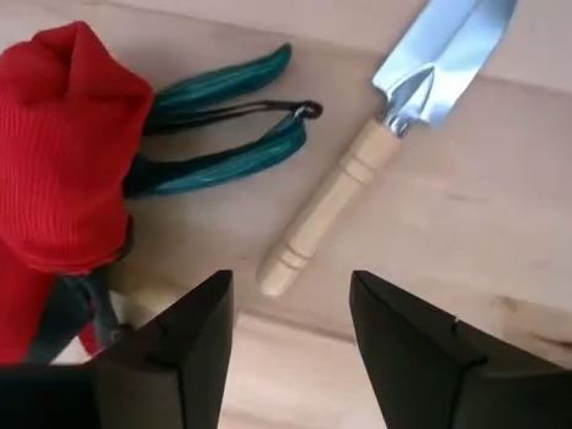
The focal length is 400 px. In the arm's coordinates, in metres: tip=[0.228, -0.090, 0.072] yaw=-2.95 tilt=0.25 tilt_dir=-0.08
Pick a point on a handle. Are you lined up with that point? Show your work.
Handle: at (373, 148)
Going straight down, the gripper lands at: (319, 221)
Offset right in the picture ≈ 0.021 m
Offset up in the picture ≈ 0.033 m
Picture right, in the arm's axes = (cos(yaw), sin(yaw)) = (cos(-2.95), sin(-2.95)) = (-0.982, -0.190)
Picture up, in the arm's axes = (-sin(yaw), cos(yaw)) = (0.190, -0.982)
Move = offset right × picture right + offset up × picture up = 0.021 × (-0.982, -0.190) + 0.033 × (0.190, -0.982) = (-0.014, -0.036) m
Goal = tip + move = (0.228, -0.090) + (-0.014, -0.036) = (0.214, -0.126) m
Length of the move = √((-0.014)² + (-0.036)²) = 0.039 m
Lined up (within 0.02 m)? 0.039 ≥ 0.02, so no
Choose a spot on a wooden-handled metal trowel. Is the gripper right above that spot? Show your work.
Wooden-handled metal trowel: at (427, 72)
Going straight down, the gripper lands at: (319, 221)
Offset right in the picture ≈ 0.041 m
Offset up in the picture ≈ 0.062 m
Picture right, in the arm's axes = (cos(yaw), sin(yaw)) = (cos(-2.95), sin(-2.95)) = (-0.982, -0.190)
Picture up, in the arm's axes = (-sin(yaw), cos(yaw)) = (0.190, -0.982)
Move = offset right × picture right + offset up × picture up = 0.041 × (-0.982, -0.190) + 0.062 × (0.190, -0.982) = (-0.028, -0.069) m
Goal = tip + move = (0.228, -0.090) + (-0.028, -0.069) = (0.200, -0.159) m
Length of the move = √((-0.028)² + (-0.069)²) = 0.074 m
Lined up (within 0.02 m)? 0.074 ≥ 0.02, so no
